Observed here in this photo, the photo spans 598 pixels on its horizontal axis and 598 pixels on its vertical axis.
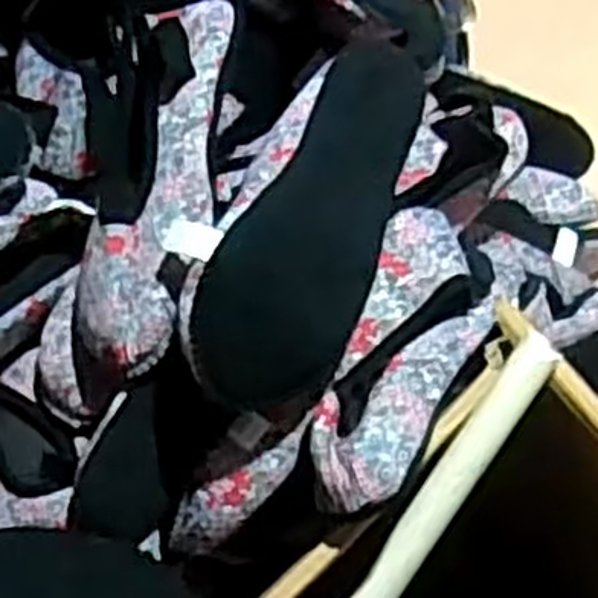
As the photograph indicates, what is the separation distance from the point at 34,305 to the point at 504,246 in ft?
1.123

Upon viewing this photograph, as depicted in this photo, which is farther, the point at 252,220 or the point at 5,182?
the point at 5,182

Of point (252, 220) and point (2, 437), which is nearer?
point (252, 220)

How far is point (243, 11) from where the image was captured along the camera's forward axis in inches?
32.72

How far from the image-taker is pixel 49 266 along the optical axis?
73.6 centimetres

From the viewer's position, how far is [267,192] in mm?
651

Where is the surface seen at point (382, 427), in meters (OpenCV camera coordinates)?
(0.046, 0.072, 0.619)

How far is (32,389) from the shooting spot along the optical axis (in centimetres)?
72.5

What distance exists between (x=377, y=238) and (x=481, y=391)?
0.367 ft

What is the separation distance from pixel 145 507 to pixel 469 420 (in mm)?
199

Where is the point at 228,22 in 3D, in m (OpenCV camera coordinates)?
(-0.047, -0.183, 0.737)

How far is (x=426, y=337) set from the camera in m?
0.667

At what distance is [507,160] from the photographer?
0.780 m

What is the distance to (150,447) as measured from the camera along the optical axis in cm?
66.3

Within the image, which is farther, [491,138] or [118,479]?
[491,138]

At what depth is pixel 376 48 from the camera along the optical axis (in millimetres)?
729

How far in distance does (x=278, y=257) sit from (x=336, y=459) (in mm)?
122

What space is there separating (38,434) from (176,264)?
5.85 inches

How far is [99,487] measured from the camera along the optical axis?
0.653 metres

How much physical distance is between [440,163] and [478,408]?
0.196 m

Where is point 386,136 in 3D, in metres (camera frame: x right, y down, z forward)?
(0.056, -0.104, 0.714)
